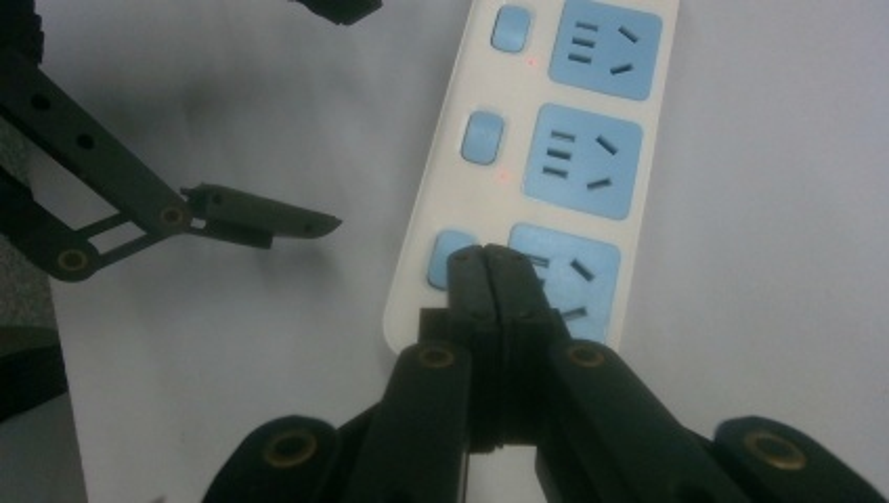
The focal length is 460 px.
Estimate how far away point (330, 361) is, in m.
0.164
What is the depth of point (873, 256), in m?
0.169
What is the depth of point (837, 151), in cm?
17.8
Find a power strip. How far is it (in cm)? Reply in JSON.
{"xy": [535, 183], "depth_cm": 14.5}
